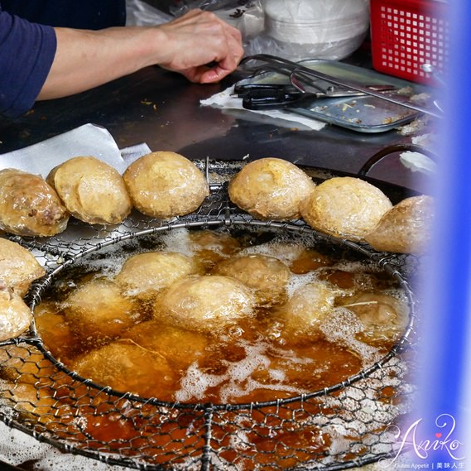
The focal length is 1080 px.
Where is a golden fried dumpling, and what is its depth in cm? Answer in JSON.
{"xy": [128, 370], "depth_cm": 98.1}
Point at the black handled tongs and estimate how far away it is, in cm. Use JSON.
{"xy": [334, 80], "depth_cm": 139.1}
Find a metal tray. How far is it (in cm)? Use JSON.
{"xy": [355, 107], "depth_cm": 141.4}
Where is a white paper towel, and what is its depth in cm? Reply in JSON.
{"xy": [31, 164], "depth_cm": 124.0}
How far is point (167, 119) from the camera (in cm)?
146.1
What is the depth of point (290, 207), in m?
1.132
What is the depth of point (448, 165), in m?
0.646
